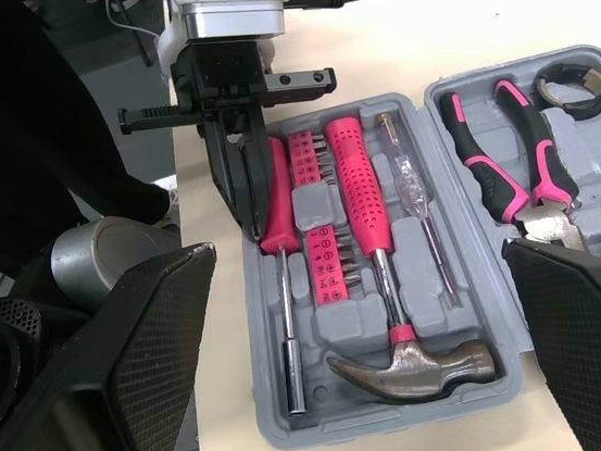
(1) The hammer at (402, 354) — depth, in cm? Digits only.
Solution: 19.6
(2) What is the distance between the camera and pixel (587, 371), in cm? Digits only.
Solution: 6.9
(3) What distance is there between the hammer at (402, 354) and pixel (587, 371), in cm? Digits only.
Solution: 13.2
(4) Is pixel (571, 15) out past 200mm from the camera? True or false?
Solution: True.
